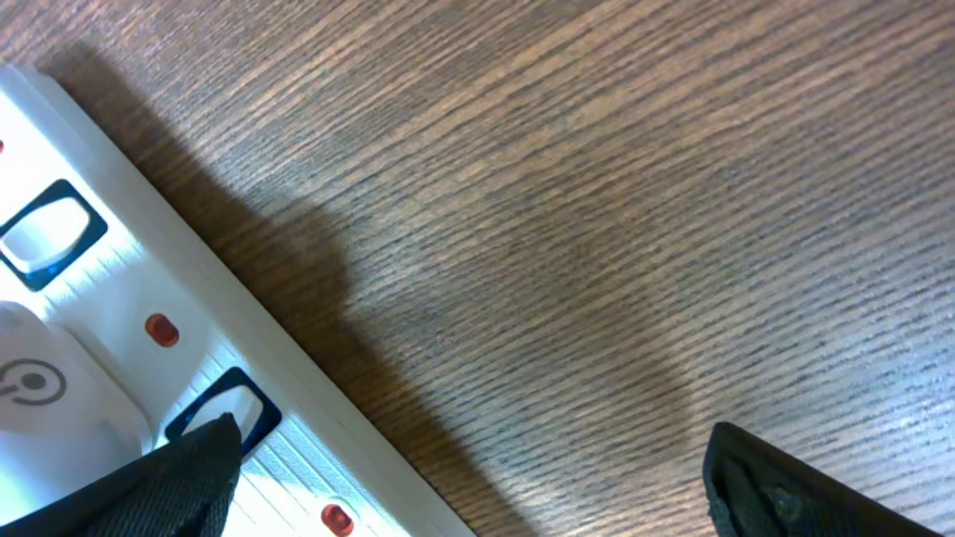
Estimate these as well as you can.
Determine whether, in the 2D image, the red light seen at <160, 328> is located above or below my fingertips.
above
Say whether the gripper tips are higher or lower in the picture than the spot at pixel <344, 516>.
higher
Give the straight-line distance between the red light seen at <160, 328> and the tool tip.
7.1 cm
